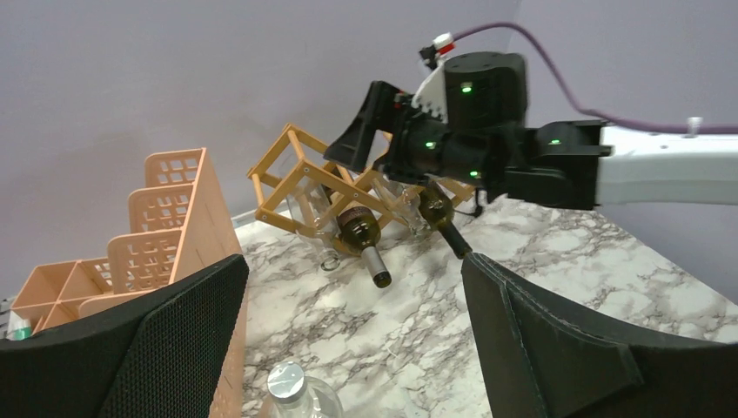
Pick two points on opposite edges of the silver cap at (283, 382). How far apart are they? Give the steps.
Physical size ≈ 3.2 cm
Edge pixels: (267, 386), (304, 378)
Apparent size = √((304 − 267)² + (386 − 378)²) = 38 px
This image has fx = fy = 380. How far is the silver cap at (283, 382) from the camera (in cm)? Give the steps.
Distance from the camera = focal length × physical size / apparent size = 380 × 3.2 / 38 = 32.0 cm
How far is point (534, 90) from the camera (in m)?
0.921
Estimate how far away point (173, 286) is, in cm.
10.6
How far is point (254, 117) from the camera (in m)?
0.714
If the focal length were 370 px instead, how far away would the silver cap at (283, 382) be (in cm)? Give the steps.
Distance from the camera = focal length × physical size / apparent size = 370 × 3.2 / 38 = 31.2 cm
